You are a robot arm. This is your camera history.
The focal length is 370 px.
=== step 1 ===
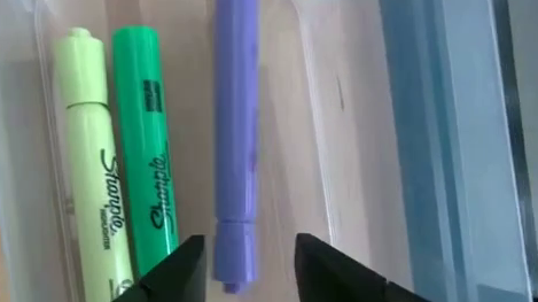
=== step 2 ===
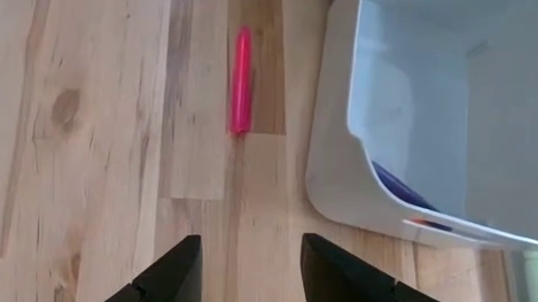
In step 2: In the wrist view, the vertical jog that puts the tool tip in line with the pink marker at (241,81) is 3.2 cm up.
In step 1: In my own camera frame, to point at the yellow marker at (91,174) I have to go up.
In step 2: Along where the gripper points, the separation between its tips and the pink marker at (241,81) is 18.1 cm.
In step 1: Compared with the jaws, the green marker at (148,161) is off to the left.
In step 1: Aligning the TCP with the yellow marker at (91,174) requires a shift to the left.
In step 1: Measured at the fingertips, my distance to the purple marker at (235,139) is 3.3 cm.
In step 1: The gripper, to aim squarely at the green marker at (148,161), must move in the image up.
